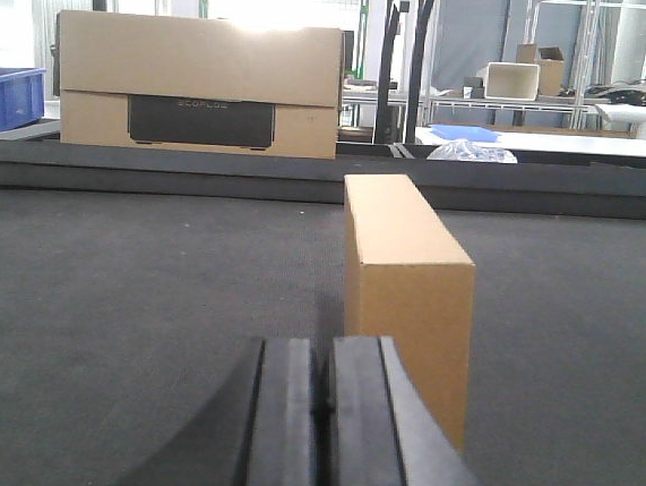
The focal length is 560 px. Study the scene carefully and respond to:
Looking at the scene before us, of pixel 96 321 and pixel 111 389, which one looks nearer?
pixel 111 389

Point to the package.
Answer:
(407, 296)

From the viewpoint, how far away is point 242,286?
61.7 cm

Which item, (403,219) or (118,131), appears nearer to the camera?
(403,219)

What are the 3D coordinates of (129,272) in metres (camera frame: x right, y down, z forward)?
(-0.218, 0.033, 0.633)

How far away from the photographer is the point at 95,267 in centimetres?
64.3

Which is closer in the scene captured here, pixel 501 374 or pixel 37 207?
pixel 501 374

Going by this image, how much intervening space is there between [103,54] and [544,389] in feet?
2.754

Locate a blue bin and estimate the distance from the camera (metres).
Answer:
(1,97), 1.641 metres

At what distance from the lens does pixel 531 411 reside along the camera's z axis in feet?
1.408

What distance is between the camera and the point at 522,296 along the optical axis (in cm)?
63.7

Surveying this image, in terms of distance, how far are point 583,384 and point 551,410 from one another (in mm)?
57

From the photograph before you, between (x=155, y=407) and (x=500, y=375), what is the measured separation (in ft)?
0.906

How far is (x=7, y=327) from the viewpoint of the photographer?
50.0 centimetres

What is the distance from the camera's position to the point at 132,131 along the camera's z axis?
3.187ft

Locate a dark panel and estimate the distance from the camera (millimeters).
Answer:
(201,122), 965 millimeters

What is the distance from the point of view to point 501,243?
2.692 ft

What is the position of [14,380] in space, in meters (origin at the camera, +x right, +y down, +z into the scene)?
(-0.233, 0.103, 0.426)

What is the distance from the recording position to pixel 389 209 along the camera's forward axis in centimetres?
36.5

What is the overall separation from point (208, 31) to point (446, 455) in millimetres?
953
